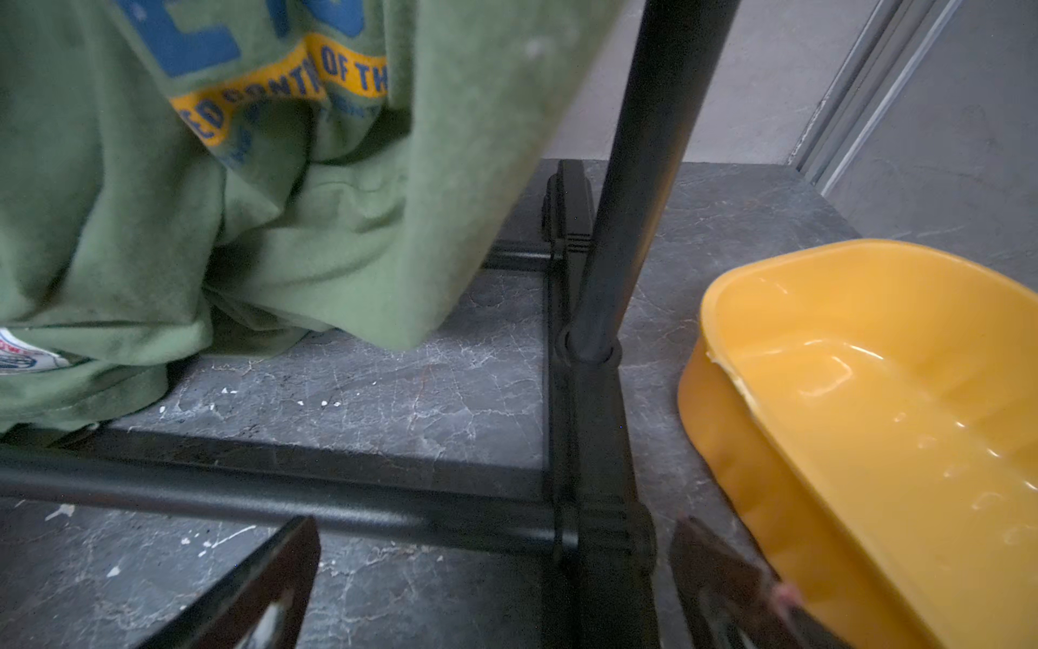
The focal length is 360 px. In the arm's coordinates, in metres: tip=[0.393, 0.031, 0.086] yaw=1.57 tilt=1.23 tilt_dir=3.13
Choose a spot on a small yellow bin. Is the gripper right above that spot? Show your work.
Small yellow bin: pixel (859, 388)
Where the gripper would land: (500, 594)
Offset right in the image ~ 0.206 m
Offset up in the image ~ 0.092 m
Image right, in the arm's axes = (cos(yaw), sin(yaw)) = (cos(1.57), sin(1.57)) = (0.001, 1.000)
Image up, in the arm's axes = (-sin(yaw), cos(yaw)) = (-1.000, 0.001)
Move = offset right * image right + offset up * image up = 0.206 * (0.001, 1.000) + 0.092 * (-1.000, 0.001) = (-0.092, 0.206) m
Goal = tip + move = (0.393, 0.031) + (-0.092, 0.206) = (0.301, 0.237) m
Distance to move = sqrt((-0.092)**2 + 0.206**2) = 0.226 m
Lined up (within 0.02 m)? 0.226 >= 0.02, so no
